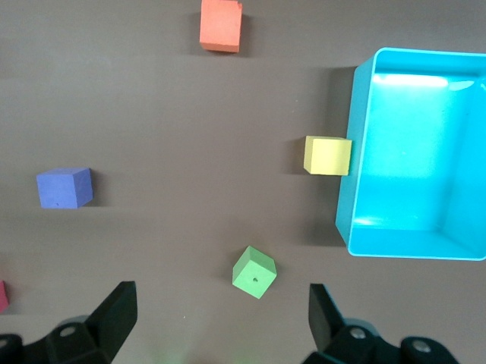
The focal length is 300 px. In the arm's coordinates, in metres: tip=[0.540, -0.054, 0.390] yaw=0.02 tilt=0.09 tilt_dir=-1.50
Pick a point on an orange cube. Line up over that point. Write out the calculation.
Orange cube: pixel (220, 14)
Spot straight below the gripper: (235, 170)
Gap right in the image ≈ -0.018 m
Gap up in the image ≈ 0.248 m
Image right, in the arm's axes = (cos(yaw), sin(yaw)) = (cos(0.02), sin(0.02)) = (1.000, 0.020)
Image up, in the arm's axes = (-sin(yaw), cos(yaw)) = (-0.020, 1.000)
Move = gap right × image right + gap up × image up = -0.018 × (1.000, 0.020) + 0.248 × (-0.020, 1.000) = (-0.023, 0.248) m
New position = tip + move = (0.540, -0.054) + (-0.023, 0.248) = (0.517, 0.194) m
Length of the move = √((-0.023)² + 0.248²) = 0.249 m
Lined up to begin with (within 0.02 m)? 0.249 ≥ 0.02, so no
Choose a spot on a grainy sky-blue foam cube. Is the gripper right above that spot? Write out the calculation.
Grainy sky-blue foam cube: pixel (64, 187)
Spot straight below the gripper: (235, 170)
Gap right in the image ≈ -0.289 m
Gap up in the image ≈ -0.014 m
Image right, in the arm's axes = (cos(yaw), sin(yaw)) = (cos(0.02), sin(0.02)) = (1.000, 0.020)
Image up, in the arm's axes = (-sin(yaw), cos(yaw)) = (-0.020, 1.000)
Move = gap right × image right + gap up × image up = -0.289 × (1.000, 0.020) + (-0.014) × (-0.020, 1.000) = (-0.289, -0.020) m
New position = tip + move = (0.540, -0.054) + (-0.289, -0.020) = (0.251, -0.074) m
Length of the move = √((-0.289)² + (-0.020)²) = 0.290 m
Lined up (within 0.02 m)? 0.290 ≥ 0.02, so no
